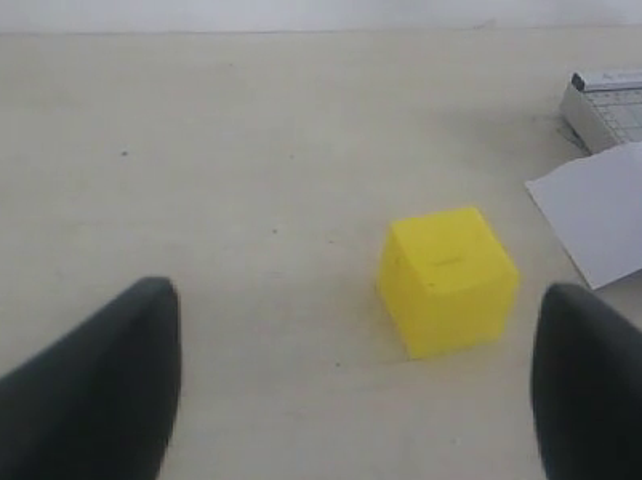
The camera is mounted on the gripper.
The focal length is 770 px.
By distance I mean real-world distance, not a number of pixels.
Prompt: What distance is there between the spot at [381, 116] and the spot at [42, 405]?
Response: I'd say 58.4 cm.

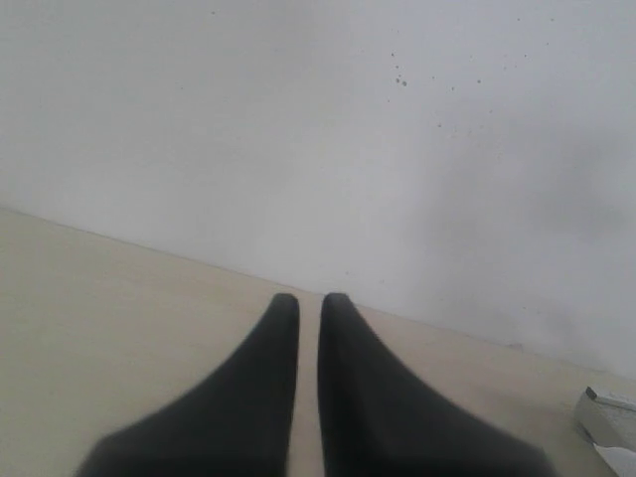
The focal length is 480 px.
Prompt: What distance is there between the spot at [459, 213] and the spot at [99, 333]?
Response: I'd say 47.3 cm.

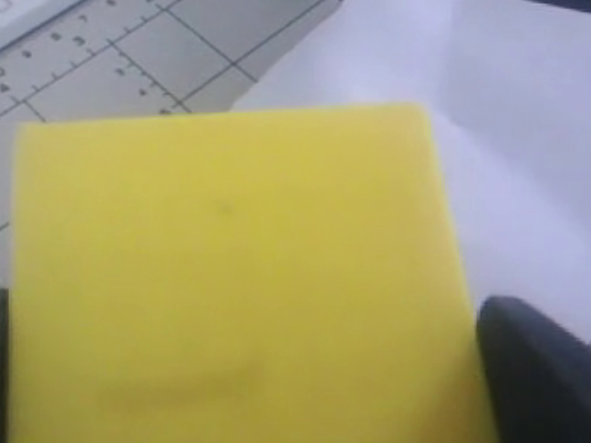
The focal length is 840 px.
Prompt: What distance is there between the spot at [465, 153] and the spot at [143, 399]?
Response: I'd say 13.1 cm.

